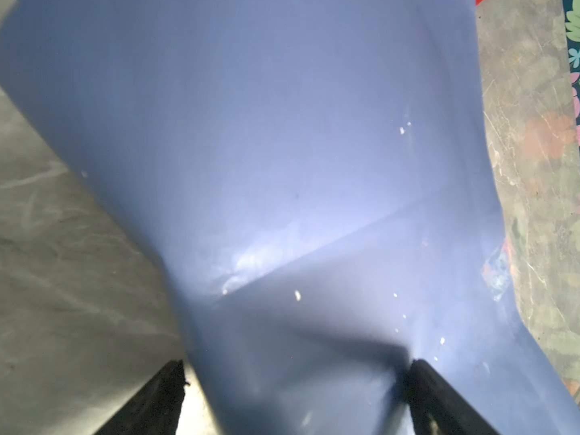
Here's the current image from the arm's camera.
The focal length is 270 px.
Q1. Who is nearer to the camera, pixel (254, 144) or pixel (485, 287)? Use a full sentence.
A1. In this photo, of pixel (254, 144) and pixel (485, 287), the one closer to the camera is pixel (254, 144).

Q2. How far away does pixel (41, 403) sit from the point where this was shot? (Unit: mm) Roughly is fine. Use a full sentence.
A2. Pixel (41, 403) appears at a camera distance of 102 mm.

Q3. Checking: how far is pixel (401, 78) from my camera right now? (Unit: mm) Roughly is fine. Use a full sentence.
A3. Pixel (401, 78) is at a depth of 79 mm.

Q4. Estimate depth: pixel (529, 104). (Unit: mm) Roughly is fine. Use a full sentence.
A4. As far as I can tell, pixel (529, 104) is 328 mm from the camera.

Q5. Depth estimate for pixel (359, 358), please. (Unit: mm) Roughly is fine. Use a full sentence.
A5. The camera sees pixel (359, 358) at a depth of 82 mm.

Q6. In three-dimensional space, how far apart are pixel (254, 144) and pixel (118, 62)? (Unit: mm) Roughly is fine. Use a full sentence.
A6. distance from pixel (254, 144) to pixel (118, 62) is roughly 32 mm

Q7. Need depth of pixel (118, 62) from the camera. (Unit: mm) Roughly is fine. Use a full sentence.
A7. The range from the camera to pixel (118, 62) is 59 mm.

